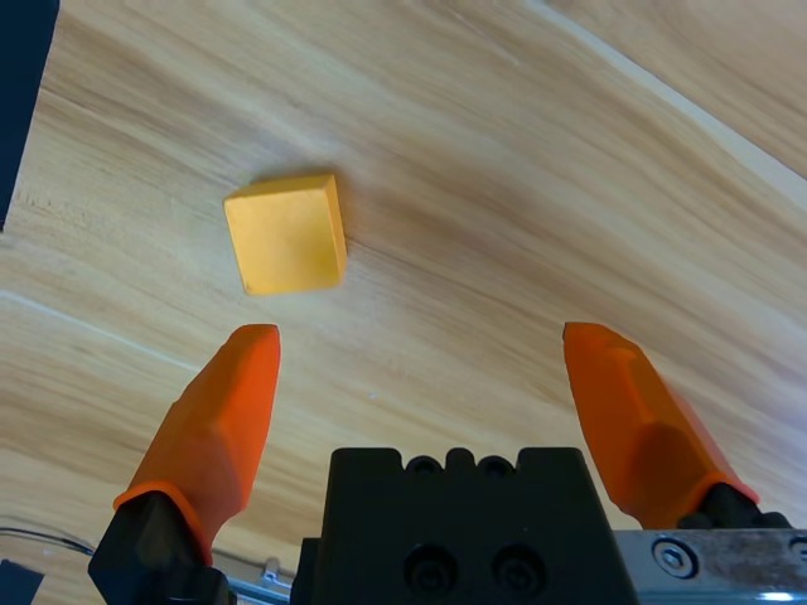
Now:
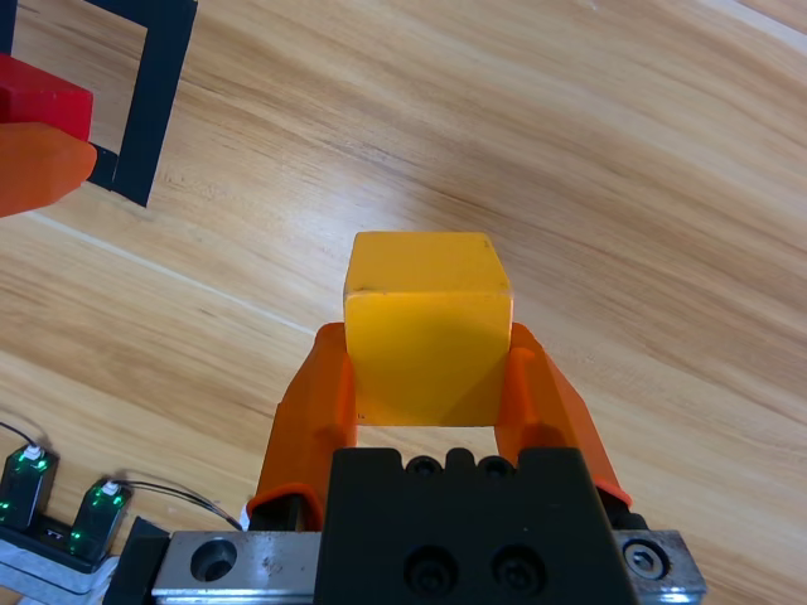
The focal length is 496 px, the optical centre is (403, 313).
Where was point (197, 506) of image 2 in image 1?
[74, 550]
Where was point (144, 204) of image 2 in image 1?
[2, 229]
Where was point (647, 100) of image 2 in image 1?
[562, 161]
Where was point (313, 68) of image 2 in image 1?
[206, 93]
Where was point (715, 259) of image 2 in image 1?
[616, 317]
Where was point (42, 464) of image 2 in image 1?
out of view
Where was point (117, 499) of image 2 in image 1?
out of view
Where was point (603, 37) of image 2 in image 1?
[523, 93]
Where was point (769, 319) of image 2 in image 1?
[659, 374]
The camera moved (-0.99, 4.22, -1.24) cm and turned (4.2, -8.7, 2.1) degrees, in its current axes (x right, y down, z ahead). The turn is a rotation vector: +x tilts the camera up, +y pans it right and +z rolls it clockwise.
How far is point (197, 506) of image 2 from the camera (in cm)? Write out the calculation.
In image 1: (74, 550)
Lens distortion: small
Corrected for the turn = (74, 550) rotated by (-4.2, 8.7, -2.1) degrees = (172, 585)
Shift in y = 585 - 506 = 79 px
Pixels from centre = 585 - 313 = 272 px
Depth = (focal length × move down - pixels from centre × move ahead) / shift = (496 × 4.22 - 272 × (-1.24)) / 79 = (2093.12 - (-337.28)) / 79 = 2430.4 / 79 = 30.8 cm
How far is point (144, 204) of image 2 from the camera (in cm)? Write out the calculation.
In image 1: (2, 229)
Lens distortion: small
Corrected for the turn = (2, 229) rotated by (-4.2, 8.7, -2.1) degrees = (114, 284)
Shift in y = 284 - 204 = 80 px
Pixels from centre = 284 - 313 = -29 px
Depth = (focal length × move down - pixels from centre × move ahead) / shift = (496 × 4.22 - (-29) × (-1.24)) / 80 = (2093.12 - 35.96) / 80 = 2057.16 / 80 = 25.7 cm
